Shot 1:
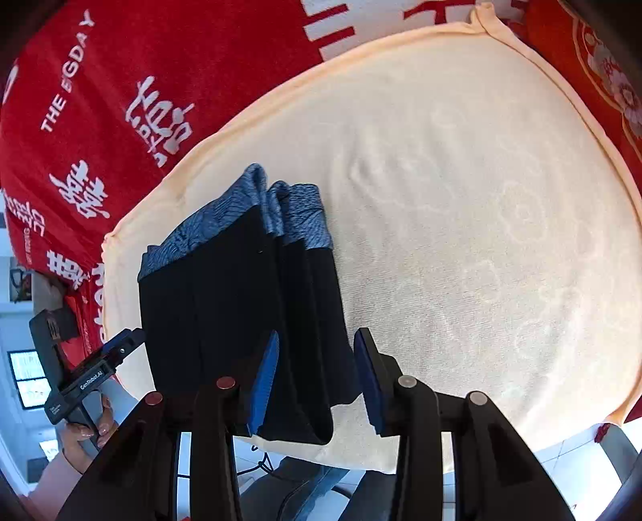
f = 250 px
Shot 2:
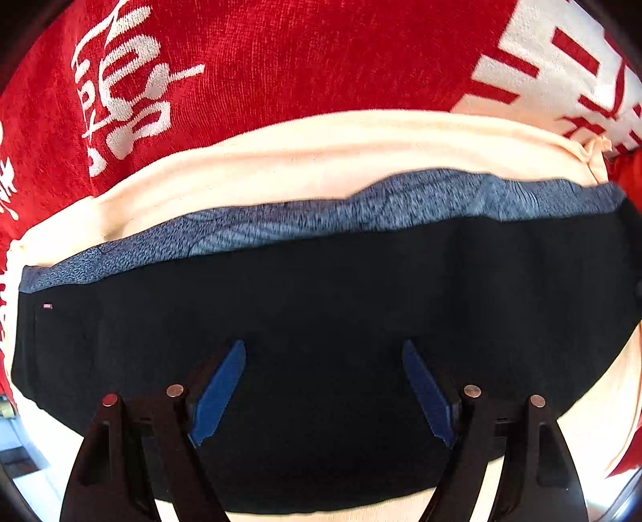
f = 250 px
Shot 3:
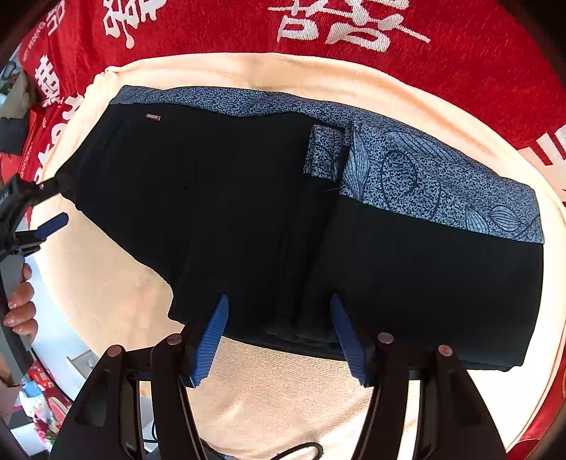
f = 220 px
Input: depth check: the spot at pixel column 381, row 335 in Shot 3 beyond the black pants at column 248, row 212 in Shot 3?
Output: no
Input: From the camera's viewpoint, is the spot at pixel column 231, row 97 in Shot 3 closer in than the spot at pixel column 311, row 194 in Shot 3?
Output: no
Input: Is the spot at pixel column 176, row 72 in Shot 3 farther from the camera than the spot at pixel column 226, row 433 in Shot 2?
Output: yes
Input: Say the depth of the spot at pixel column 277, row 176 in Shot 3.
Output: 14.8 centimeters
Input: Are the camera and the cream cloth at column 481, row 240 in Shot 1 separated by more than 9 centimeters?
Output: yes
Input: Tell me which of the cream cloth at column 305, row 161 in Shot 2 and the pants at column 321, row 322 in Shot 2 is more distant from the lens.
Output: the cream cloth
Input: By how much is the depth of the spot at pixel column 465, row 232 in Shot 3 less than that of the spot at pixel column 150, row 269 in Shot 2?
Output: 3.8 centimeters
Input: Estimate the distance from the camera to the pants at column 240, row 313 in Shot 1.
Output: 17.1 centimeters
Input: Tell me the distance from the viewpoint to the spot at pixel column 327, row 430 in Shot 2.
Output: 10.2 centimeters
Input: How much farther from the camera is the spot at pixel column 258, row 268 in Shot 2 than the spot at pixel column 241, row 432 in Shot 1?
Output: 8.0 centimeters
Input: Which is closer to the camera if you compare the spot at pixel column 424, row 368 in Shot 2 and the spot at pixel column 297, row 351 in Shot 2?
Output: the spot at pixel column 424, row 368 in Shot 2
